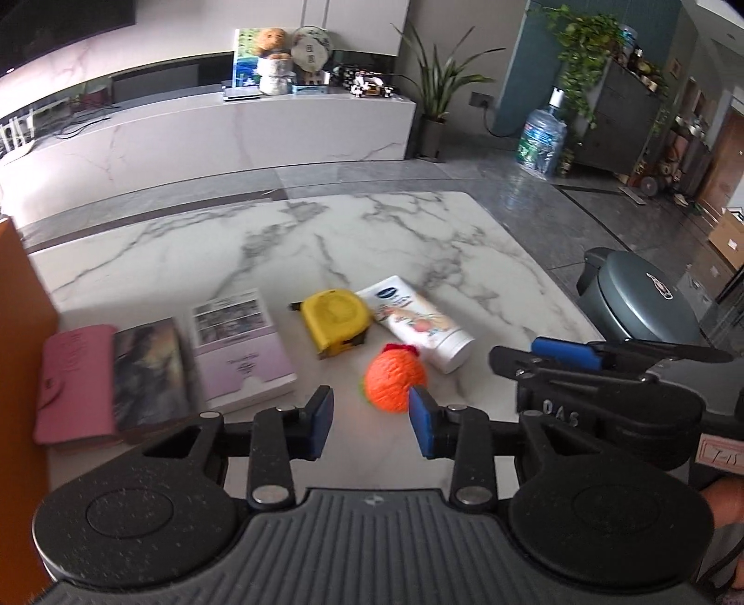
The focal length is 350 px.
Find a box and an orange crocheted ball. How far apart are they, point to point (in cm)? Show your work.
Box: pixel (244, 366), depth ~ 22.2 cm
Orange crocheted ball: pixel (396, 370), depth ~ 22.1 cm
Gap across the image ~ 10.2 cm
Depth gap = 22.2 - 22.1 = 0.1 cm
Distance = sqrt(gap across the image**2 + depth gap**2) = sqrt(10.2**2 + 0.1**2) = 10.2 cm
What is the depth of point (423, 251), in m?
0.39
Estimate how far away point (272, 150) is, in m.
1.28
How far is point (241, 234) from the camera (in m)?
0.36
